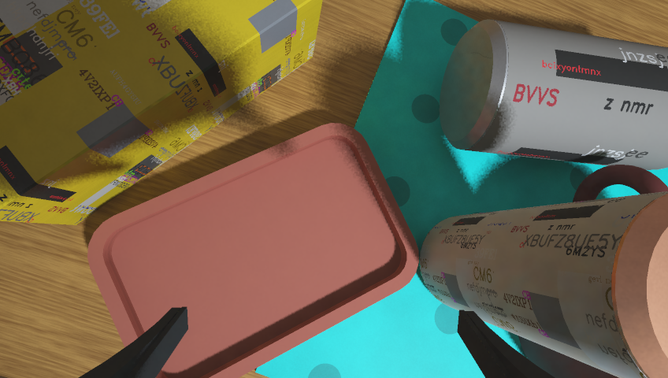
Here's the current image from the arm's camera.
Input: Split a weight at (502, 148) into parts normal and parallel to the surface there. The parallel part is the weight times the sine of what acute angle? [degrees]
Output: 84
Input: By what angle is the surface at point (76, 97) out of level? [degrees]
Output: 0
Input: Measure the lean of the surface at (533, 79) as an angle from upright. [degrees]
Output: 76
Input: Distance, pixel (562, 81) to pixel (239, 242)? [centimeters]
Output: 17.2
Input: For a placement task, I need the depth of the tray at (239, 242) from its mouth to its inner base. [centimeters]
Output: 0.9
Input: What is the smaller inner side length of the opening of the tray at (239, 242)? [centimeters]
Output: 8.3
